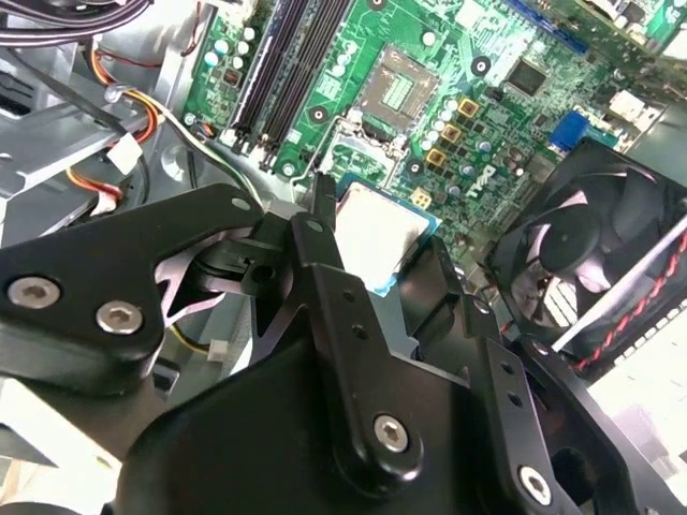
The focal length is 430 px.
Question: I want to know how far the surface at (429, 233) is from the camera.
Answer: I'd estimate 15.2 centimetres.

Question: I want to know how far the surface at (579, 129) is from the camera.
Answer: I'd estimate 26.5 centimetres.

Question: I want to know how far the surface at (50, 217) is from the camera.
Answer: I'd estimate 22.2 centimetres.

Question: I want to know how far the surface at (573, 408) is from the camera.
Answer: I'd estimate 10.3 centimetres.

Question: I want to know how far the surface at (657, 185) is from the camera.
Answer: I'd estimate 17.8 centimetres.

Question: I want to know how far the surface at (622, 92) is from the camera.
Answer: I'd estimate 24.5 centimetres.

